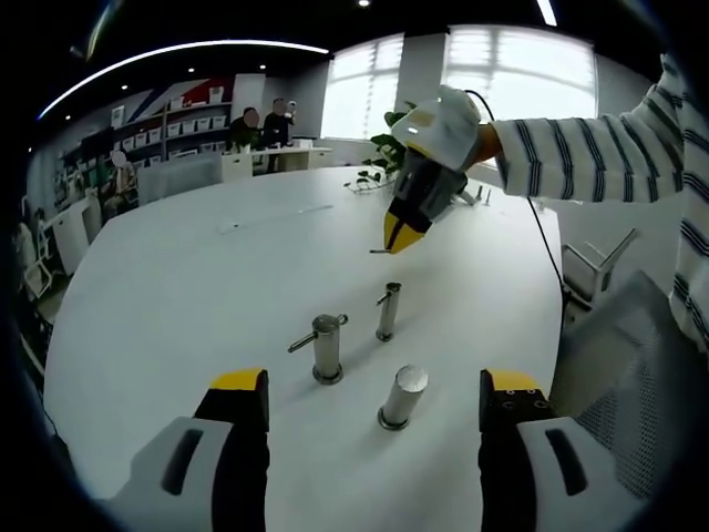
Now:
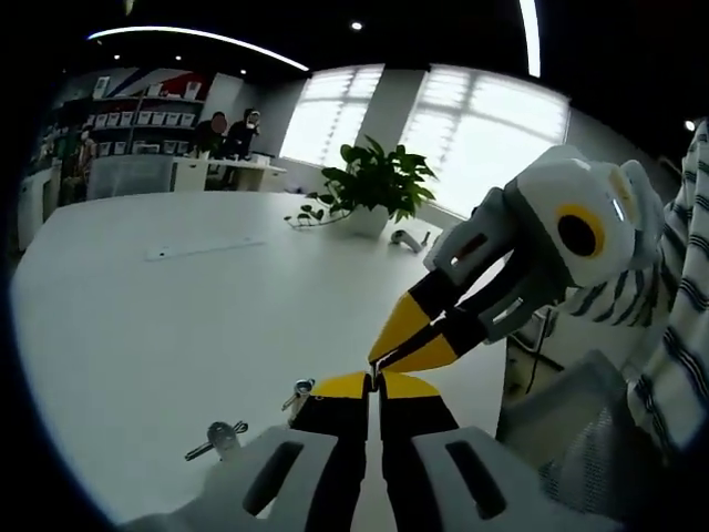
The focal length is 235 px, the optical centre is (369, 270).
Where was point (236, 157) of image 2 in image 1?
[278, 145]
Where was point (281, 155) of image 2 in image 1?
[323, 136]
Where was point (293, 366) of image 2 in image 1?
[374, 293]
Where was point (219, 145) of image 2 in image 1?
[258, 137]
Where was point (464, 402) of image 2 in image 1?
[529, 324]
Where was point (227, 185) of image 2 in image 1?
[274, 172]
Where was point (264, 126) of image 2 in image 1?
[299, 112]
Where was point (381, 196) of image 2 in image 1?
hidden
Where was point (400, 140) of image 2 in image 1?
hidden
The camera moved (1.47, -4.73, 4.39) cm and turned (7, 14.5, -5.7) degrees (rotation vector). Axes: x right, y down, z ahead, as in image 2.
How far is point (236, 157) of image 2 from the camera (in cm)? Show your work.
In image 1: (278, 145)
Lens distortion: too large to triangulate
Depth by eye: about 286.8 cm
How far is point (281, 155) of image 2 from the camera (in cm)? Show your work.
In image 1: (323, 136)
Lens distortion: too large to triangulate
Depth by eye: about 363.2 cm
